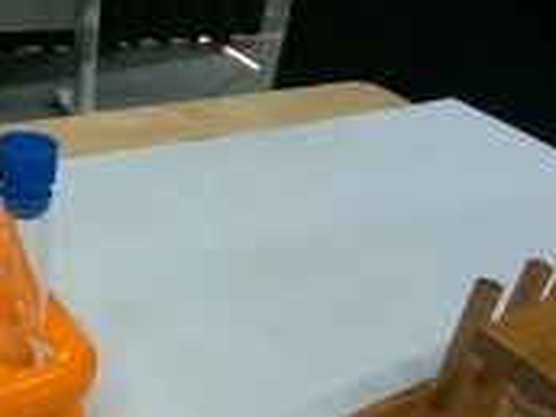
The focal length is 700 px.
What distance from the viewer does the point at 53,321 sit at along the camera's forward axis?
22.2cm

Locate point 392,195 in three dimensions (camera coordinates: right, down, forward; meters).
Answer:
(0.072, -0.007, 0.469)

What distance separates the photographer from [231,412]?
26.9 cm

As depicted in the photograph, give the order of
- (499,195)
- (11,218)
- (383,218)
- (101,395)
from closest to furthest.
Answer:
1. (11,218)
2. (101,395)
3. (383,218)
4. (499,195)

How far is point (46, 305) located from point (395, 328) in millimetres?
191

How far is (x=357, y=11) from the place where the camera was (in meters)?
1.507

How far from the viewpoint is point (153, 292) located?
323 millimetres

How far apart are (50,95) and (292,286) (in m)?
1.788

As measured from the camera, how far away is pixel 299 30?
5.209ft

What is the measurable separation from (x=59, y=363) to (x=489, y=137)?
0.467m

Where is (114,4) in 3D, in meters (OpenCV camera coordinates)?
(-0.530, -0.652, 2.272)

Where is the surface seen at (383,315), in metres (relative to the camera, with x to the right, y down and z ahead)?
(0.050, 0.053, 0.349)

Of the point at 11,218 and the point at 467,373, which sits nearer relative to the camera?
the point at 11,218

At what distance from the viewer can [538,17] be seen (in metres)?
1.176

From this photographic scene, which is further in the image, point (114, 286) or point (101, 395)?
point (114, 286)

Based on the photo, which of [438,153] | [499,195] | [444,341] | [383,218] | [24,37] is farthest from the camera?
[24,37]

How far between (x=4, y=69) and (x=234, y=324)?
1.982 meters

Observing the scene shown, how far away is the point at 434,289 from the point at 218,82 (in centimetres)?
200.7

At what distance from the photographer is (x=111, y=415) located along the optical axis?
25.3cm

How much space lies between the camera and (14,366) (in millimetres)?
201

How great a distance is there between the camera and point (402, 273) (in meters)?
0.387

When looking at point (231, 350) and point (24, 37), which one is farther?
point (24, 37)

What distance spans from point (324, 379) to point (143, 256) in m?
0.111
